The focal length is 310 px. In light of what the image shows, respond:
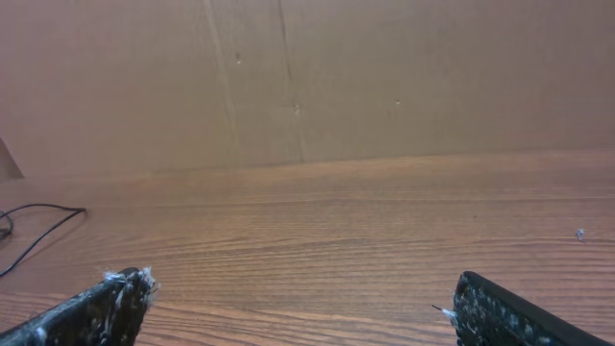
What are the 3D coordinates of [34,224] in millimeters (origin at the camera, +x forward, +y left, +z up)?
(596, 523, -102)

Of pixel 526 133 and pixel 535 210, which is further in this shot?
pixel 526 133

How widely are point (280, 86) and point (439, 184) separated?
13.44 inches

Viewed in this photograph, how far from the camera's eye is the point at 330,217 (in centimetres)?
46.0

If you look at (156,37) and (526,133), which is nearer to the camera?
(526,133)

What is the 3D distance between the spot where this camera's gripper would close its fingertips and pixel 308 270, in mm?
285

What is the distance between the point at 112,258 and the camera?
45.1cm

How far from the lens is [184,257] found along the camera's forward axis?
0.429 meters

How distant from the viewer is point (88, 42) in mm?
650

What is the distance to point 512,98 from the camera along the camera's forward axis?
0.536 meters

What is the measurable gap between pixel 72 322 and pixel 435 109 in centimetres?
59.9

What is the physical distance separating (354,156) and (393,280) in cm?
33.8

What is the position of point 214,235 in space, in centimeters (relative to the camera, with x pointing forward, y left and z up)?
(46.4, 13.4, -9.6)

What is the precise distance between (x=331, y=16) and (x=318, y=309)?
1.536 feet

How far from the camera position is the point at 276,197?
1.778 feet

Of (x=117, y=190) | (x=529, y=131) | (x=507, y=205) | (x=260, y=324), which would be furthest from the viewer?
(x=117, y=190)

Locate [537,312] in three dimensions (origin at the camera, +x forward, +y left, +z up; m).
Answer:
(0.068, -0.051, -0.031)

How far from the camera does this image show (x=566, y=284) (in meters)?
0.294

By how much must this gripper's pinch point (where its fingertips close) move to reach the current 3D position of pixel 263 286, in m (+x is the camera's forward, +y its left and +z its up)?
(0.260, 0.046, -0.096)

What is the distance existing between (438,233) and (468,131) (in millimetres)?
273

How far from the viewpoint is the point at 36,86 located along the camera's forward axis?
725mm

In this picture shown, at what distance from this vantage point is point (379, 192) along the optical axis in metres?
0.505

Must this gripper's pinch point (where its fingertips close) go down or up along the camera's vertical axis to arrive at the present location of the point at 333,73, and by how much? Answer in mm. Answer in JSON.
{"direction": "up", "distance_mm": 217}

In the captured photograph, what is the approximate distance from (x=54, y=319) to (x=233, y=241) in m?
0.390

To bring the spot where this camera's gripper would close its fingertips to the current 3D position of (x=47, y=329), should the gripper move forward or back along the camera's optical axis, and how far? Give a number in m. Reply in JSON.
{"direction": "back", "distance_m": 0.034}

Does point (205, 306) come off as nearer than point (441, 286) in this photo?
No

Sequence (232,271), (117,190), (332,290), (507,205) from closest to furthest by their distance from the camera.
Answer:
(332,290) → (232,271) → (507,205) → (117,190)
